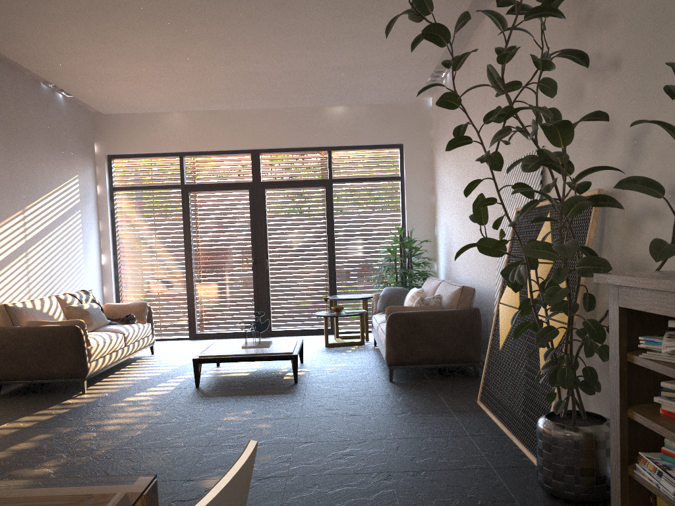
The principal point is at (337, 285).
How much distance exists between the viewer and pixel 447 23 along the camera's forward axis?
5.54 metres

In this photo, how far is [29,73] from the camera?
6924mm

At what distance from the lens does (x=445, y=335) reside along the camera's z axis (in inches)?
223

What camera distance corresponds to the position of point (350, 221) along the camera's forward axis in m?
9.12

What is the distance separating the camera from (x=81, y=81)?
6.90m

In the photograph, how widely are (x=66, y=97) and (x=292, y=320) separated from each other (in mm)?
4471

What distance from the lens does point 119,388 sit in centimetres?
591

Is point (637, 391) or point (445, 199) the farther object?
point (445, 199)

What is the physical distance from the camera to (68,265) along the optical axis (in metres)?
7.85

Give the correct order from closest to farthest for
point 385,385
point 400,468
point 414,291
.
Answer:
point 400,468, point 385,385, point 414,291

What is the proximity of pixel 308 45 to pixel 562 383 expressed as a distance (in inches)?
179

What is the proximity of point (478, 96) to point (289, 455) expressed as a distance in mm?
4249

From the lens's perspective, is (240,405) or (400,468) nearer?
(400,468)

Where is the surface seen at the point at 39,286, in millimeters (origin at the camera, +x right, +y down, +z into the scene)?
(-3596, 22, 7036)

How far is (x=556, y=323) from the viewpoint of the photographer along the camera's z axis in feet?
11.6

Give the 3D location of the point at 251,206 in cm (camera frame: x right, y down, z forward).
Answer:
(-133, -122, 902)

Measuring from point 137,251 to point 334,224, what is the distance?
123 inches

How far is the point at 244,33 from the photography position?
5.61 metres

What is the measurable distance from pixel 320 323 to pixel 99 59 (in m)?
4.82

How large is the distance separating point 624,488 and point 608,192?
1673mm

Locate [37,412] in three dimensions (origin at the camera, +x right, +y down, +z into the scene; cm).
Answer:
(-261, 111, 508)

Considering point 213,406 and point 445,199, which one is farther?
point 445,199

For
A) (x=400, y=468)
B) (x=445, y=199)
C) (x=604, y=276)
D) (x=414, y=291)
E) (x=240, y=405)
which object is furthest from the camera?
(x=445, y=199)
